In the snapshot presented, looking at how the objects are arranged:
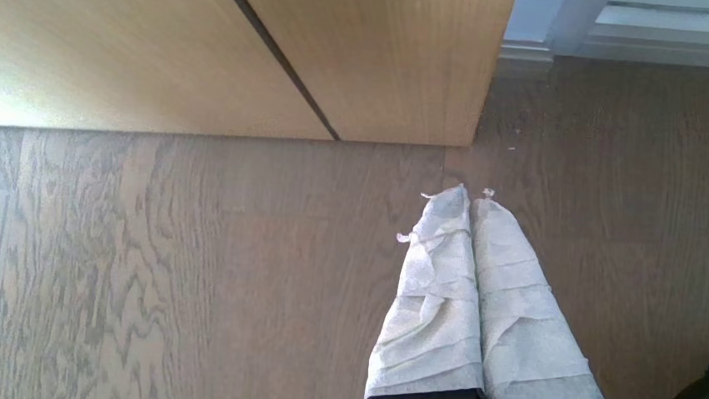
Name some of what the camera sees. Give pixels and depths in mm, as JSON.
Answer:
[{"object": "light wood panel", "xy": [347, 27], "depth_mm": 349}]

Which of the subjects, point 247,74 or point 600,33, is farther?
point 600,33

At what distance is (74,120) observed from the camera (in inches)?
25.52

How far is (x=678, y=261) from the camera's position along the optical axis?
1.935ft

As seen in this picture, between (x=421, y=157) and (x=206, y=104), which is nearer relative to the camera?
(x=206, y=104)

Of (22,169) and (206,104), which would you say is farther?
(22,169)

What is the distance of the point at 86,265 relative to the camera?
0.691 m

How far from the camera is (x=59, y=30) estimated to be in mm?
399

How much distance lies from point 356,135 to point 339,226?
111mm

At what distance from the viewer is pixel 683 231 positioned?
59.3 centimetres

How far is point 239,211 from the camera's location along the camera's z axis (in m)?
0.670

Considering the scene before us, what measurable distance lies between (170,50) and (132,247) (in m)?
0.345

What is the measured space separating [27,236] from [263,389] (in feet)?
1.145

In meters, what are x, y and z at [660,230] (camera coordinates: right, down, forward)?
(0.358, 0.035, 0.597)

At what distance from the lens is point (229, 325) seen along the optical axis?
657mm

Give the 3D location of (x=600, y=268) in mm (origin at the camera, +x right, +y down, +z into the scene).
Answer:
(288, 81, 602)

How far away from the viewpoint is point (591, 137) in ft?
2.034

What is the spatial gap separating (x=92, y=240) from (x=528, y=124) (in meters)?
0.548
